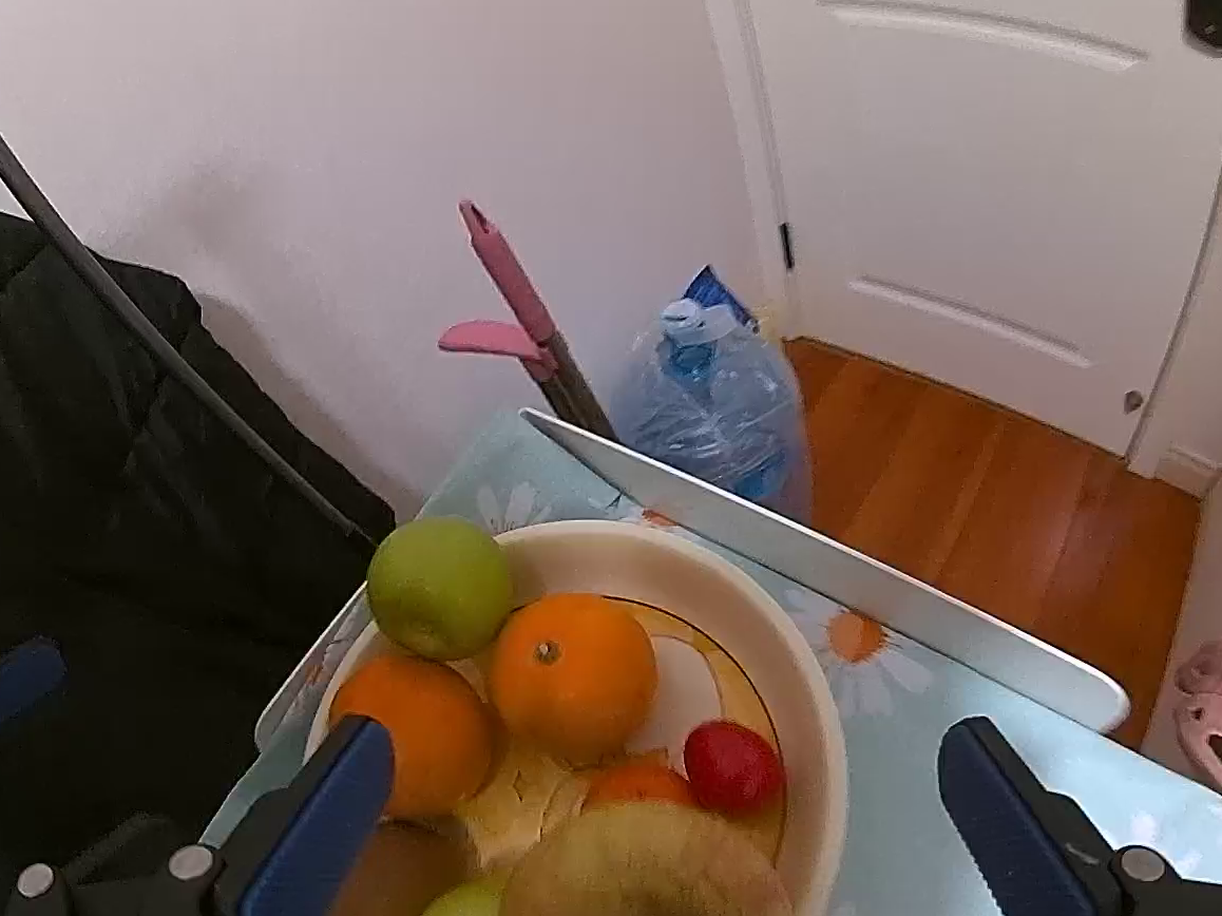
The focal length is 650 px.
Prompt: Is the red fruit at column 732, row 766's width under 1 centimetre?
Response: No.

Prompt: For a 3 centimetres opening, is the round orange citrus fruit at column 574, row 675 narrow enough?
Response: No.

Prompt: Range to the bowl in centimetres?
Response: 23.4 centimetres.

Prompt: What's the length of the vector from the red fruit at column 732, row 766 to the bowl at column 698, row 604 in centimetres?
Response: 6.6 centimetres.

